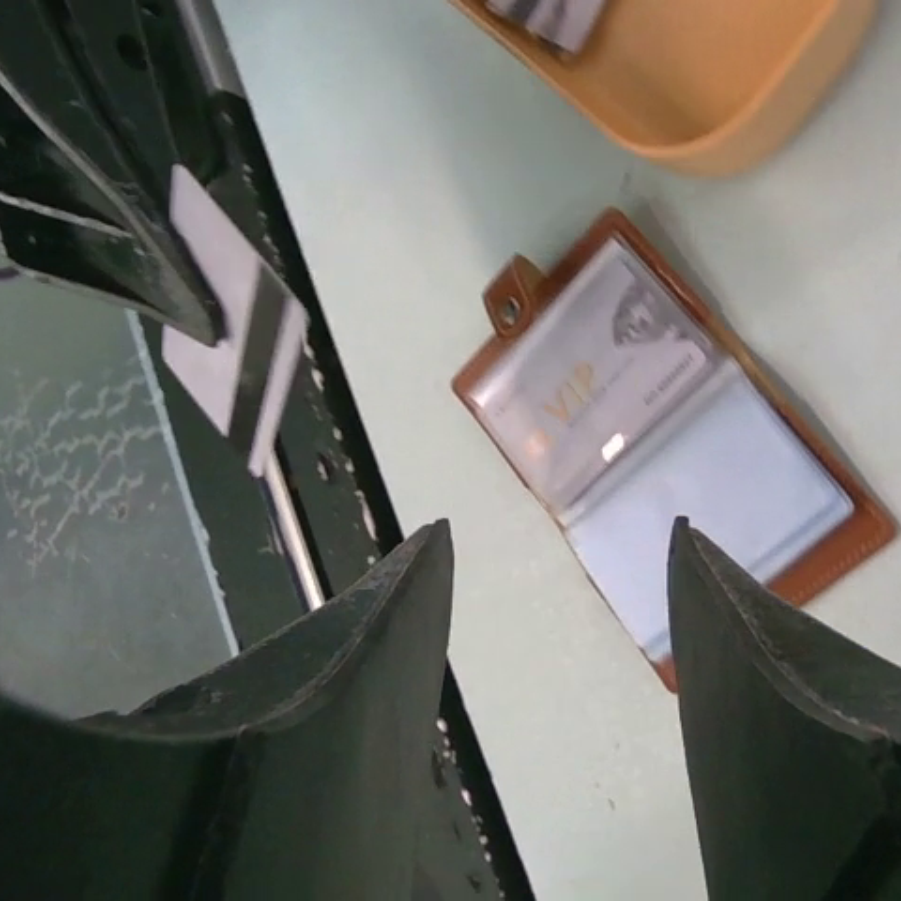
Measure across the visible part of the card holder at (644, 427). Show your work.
Real size ~ 9.9 cm
Opposite edges: (549, 510), (756, 361)
Size in the image = sqrt((756 - 549)**2 + (510 - 361)**2) = 255 px
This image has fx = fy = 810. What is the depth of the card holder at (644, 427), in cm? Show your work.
Depth = focal length * real size / size in the image = 810 * 9.9 / 255 = 31.4 cm
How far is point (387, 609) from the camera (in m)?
0.101
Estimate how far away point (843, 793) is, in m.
0.056
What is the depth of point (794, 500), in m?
0.272
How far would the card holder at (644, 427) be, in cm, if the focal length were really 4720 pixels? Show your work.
Depth = focal length * real size / size in the image = 4720 * 9.9 / 255 = 183.2 cm
